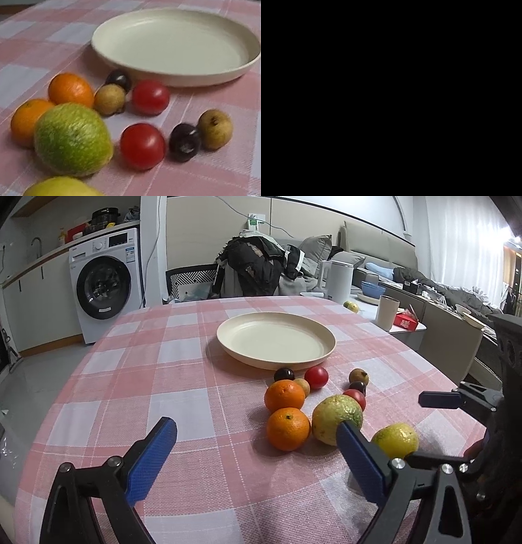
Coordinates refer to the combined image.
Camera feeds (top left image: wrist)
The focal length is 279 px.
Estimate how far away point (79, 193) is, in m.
0.121
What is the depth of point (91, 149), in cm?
16.1
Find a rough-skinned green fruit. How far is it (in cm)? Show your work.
Pixel: (73, 138)
Endpoints: (54, 105), (89, 176)
Span in the image = √((89 − 54)² + (176 − 105)²) = 79 px
Actual span ≈ 4.9 cm
Distance from the camera = focal length × actual span ÷ span in the image = 279 × 4.9 ÷ 79 = 17.3 cm
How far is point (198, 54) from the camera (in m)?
0.312
